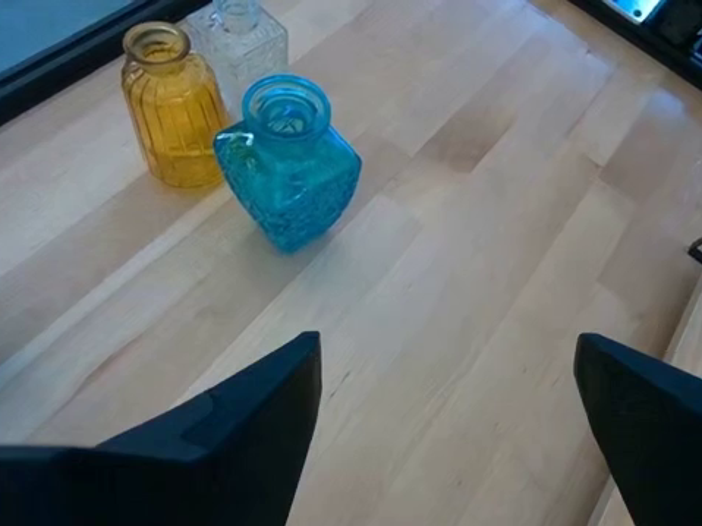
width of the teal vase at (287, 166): 8 centimetres
